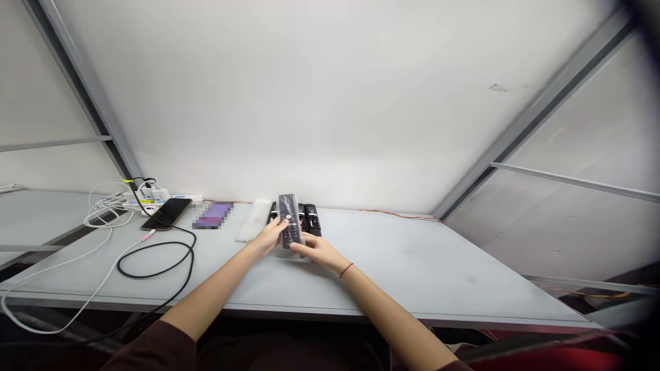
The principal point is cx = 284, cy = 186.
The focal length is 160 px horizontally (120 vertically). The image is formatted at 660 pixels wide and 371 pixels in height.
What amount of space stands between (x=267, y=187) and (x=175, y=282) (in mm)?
405

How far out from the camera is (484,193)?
590mm

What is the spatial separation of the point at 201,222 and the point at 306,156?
44.6 centimetres

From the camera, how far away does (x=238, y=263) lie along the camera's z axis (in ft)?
1.00

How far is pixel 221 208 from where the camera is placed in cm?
56.1

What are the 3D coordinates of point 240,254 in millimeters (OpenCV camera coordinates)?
(-86, 176, 319)

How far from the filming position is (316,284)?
0.36 meters

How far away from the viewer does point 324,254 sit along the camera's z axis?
1.083ft

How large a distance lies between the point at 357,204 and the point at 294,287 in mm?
440

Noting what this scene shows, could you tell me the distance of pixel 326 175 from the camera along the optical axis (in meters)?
0.61

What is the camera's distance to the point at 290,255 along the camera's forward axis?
0.41m

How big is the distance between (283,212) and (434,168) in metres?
0.59

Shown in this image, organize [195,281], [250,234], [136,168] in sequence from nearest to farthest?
1. [195,281]
2. [250,234]
3. [136,168]

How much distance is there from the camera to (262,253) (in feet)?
1.09

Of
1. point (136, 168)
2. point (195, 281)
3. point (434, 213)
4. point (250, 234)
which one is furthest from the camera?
point (434, 213)

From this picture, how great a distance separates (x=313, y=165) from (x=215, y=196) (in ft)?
1.34

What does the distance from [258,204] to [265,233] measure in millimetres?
253

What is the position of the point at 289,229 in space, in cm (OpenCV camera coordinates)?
(1.2, 13.5, 38.2)

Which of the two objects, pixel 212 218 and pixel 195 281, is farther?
pixel 212 218

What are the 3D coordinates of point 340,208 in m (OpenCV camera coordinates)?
(0.226, 0.122, 0.662)

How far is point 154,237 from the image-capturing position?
0.44 meters
